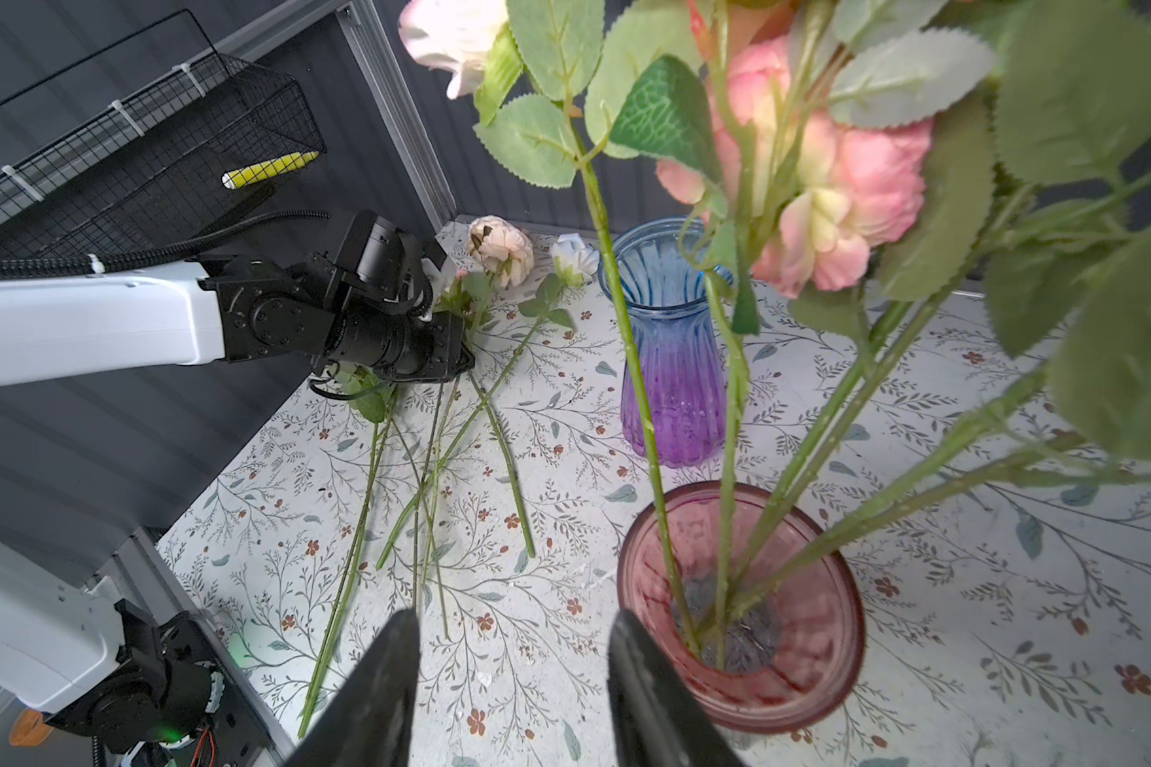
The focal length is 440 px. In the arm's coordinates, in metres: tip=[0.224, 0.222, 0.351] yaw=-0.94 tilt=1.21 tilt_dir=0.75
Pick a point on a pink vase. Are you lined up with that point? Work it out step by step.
Pink vase: pixel (796, 661)
Spot straight below the gripper: (639, 754)
Gap right in the picture ≈ 0.085 m
Gap up in the picture ≈ 0.017 m
Picture right, in the arm's axes = (cos(yaw), sin(yaw)) = (cos(-0.94), sin(-0.94)) = (0.590, -0.808)
Picture up, in the arm's axes = (-sin(yaw), cos(yaw)) = (0.808, 0.590)
Move = gap right × picture right + gap up × picture up = 0.085 × (0.590, -0.808) + 0.017 × (0.808, 0.590) = (0.064, -0.059) m
Goal = tip + move = (0.224, 0.222) + (0.064, -0.059) = (0.288, 0.163) m
Distance to move = √(0.064² + (-0.059)²) = 0.087 m
Lined up (within 0.02 m)? 0.087 ≥ 0.02, so no
